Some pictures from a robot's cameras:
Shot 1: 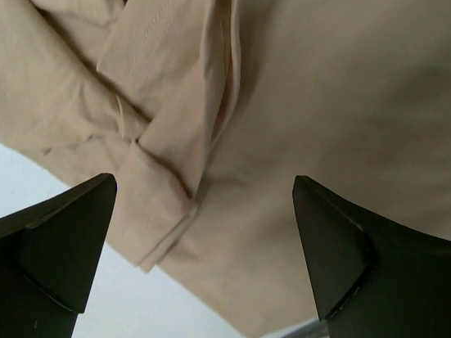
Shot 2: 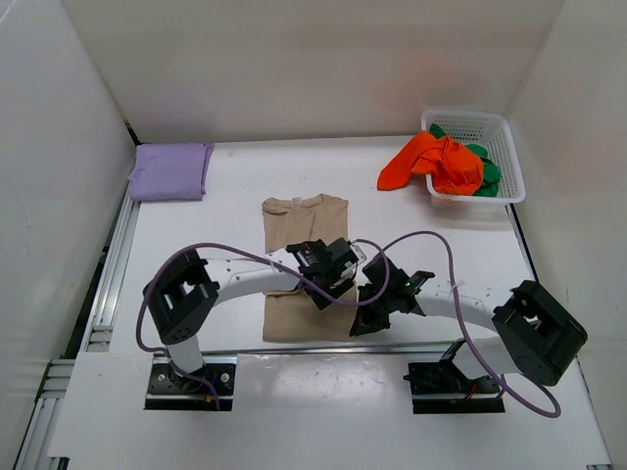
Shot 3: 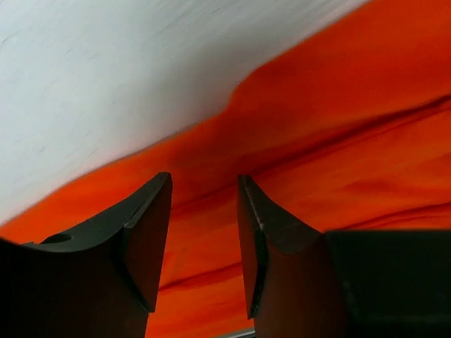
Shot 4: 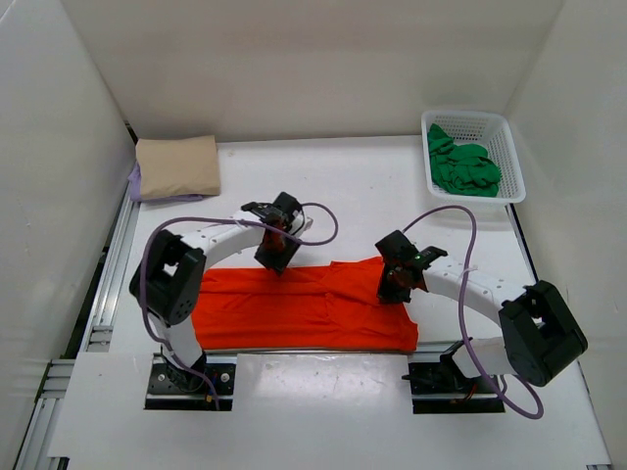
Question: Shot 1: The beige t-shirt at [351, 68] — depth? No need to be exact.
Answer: In camera coordinates, the beige t-shirt at [351, 68] has a depth of 6 in.

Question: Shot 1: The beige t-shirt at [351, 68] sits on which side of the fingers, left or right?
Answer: To bring the tool in line with the beige t-shirt at [351, 68], nudge it right.

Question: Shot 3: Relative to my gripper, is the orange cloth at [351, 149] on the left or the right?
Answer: To grasp the orange cloth at [351, 149], the jaws have to slide right.

